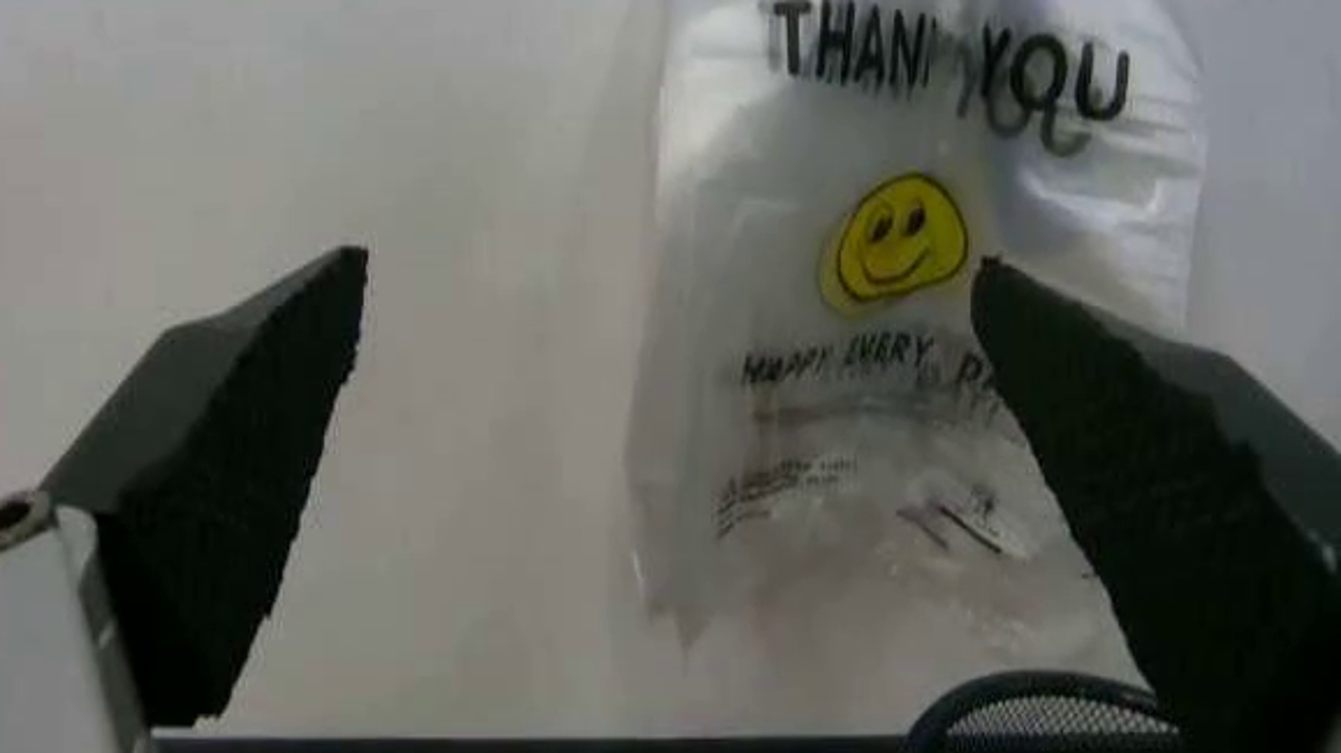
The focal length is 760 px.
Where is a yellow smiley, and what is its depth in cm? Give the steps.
Position in the image: (895, 237)
Opposite edges: (870, 193), (908, 295)
Size in pixels = sqrt((908 - 870)**2 + (295 - 193)**2) = 109 px
True size ~ 6.4 cm
Distance = focal length * true size / size in pixels = 760 * 6.4 / 109 = 44.6 cm
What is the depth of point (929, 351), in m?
0.471
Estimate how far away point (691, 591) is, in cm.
43.1
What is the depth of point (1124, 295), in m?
0.385
